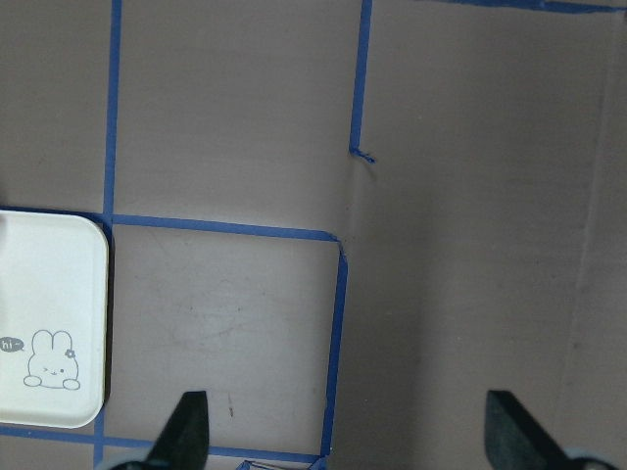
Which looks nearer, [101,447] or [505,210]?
[505,210]

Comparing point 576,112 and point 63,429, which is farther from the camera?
point 63,429

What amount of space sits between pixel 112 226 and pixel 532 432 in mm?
435

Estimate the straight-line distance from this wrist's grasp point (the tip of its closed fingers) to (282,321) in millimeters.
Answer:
312

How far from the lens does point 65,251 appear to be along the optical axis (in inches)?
18.14

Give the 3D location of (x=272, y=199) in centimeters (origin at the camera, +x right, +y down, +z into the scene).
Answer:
(-4.5, -3.5, 45.4)

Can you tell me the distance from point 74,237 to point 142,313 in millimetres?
103

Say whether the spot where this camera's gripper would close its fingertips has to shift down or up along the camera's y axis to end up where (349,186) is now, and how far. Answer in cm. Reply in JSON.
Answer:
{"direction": "up", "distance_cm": 10.6}

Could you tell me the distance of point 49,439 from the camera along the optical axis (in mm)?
483

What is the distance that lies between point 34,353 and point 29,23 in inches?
13.10

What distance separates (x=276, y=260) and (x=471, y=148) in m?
0.224

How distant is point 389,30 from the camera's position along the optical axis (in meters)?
0.437

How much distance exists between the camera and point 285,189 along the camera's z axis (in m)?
0.453

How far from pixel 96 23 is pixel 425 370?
47.8cm

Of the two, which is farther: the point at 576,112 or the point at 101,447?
the point at 101,447

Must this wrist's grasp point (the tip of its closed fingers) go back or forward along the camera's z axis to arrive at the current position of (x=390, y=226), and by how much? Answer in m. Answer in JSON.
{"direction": "forward", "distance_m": 0.295}

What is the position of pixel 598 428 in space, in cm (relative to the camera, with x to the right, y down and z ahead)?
(29.6, 20.5, 47.5)

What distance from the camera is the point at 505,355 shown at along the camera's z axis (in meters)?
0.468

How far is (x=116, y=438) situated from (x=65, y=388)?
7.5cm

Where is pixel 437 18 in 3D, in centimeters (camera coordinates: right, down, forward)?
(11.5, -20.8, 43.5)

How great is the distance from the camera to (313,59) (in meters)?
0.440

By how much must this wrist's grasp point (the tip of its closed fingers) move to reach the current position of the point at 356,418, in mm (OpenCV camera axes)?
(28, 136, 316)

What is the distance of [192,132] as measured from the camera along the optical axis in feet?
1.471

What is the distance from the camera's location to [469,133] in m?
0.446

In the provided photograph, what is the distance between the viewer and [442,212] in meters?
0.454
